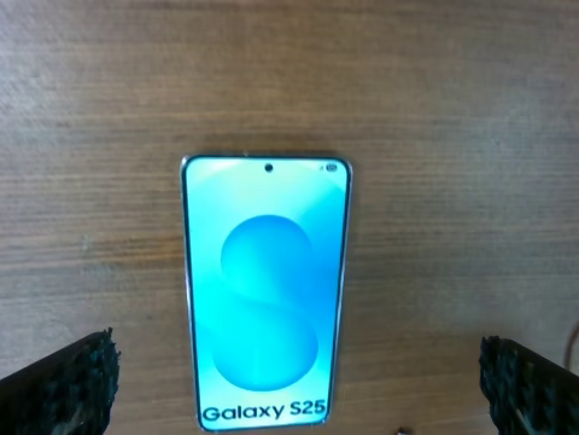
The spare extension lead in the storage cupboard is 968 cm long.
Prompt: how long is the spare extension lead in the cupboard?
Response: 968 cm

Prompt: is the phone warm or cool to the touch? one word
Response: Unknown

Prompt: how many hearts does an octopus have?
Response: An octopus has three hearts.

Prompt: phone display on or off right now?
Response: on, lit up

Prompt: Please identify which of the point at 411,378 and the point at 244,79 is nearest the camera.
Response: The point at 244,79.

Prompt: what depth is the phone at 267,296 at
Use inches. Roughly is fine.
Response: 7 in.

Prompt: Let me know the depth of the point at 46,253. Use inches. Roughly is fine.
Response: 7 in.

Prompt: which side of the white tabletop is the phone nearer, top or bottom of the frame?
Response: The tabletop is brown with a wood grain, not white, and the phone is nearer the bottom.

